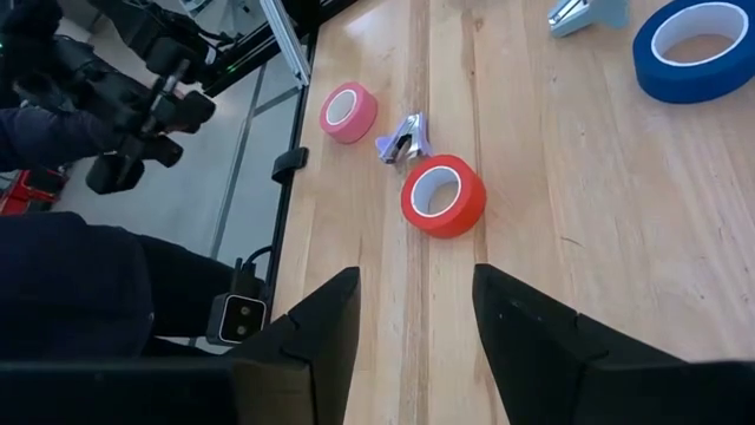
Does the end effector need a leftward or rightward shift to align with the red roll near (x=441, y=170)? Should be right.
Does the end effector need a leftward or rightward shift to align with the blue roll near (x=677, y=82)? Should be right.
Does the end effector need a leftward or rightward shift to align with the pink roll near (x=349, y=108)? Should be left.
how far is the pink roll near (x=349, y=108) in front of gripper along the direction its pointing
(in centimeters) 31.6 cm or so.
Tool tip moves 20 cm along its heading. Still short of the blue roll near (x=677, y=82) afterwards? No.
